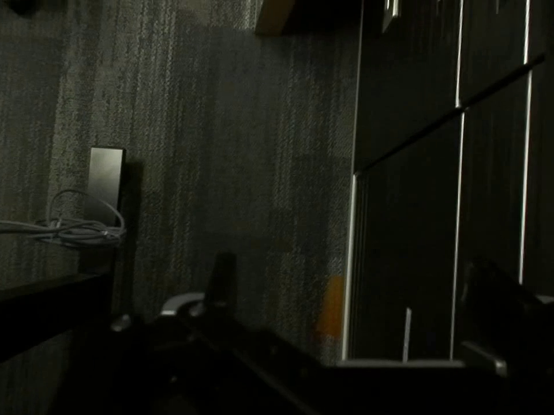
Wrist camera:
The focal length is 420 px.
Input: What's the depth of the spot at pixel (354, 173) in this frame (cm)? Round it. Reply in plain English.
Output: The spot at pixel (354, 173) has a depth from the camera of 79 centimeters.
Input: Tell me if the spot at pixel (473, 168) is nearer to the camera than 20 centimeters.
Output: no
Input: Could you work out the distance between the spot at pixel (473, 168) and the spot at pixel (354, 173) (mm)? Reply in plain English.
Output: Measured point to point, the spot at pixel (473, 168) and the spot at pixel (354, 173) are 457 millimeters apart.
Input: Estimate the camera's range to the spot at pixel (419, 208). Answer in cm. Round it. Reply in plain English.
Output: The spot at pixel (419, 208) has a depth from the camera of 44 centimeters.
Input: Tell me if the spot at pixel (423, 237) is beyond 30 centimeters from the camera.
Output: yes
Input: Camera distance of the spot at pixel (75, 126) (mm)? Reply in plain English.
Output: In this image, the depth of the spot at pixel (75, 126) is roughly 963 millimeters.
